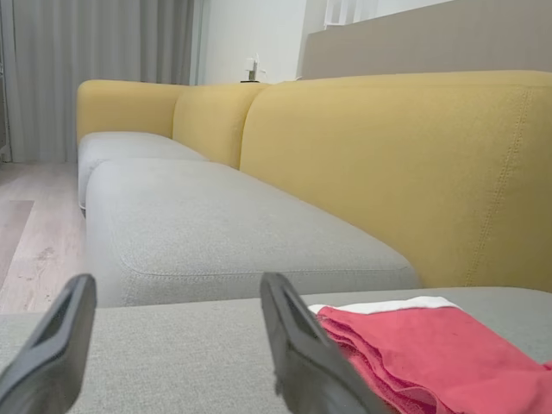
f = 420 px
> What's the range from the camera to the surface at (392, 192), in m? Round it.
The surface at (392, 192) sits about 1.0 m away.
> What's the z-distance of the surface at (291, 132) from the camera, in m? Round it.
1.4 m or so.
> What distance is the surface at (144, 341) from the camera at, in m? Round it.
Maybe 0.3 m.
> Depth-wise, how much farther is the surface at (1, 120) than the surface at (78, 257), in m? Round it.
It's 1.2 m farther away.
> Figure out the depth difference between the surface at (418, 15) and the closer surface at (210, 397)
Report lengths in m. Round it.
By about 1.1 m.
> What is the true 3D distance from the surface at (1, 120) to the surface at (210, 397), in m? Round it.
Approximately 3.1 m.
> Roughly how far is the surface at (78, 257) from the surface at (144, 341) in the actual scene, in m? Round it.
Roughly 1.2 m in a straight line.
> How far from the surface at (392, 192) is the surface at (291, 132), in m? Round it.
Best guess: 0.5 m.
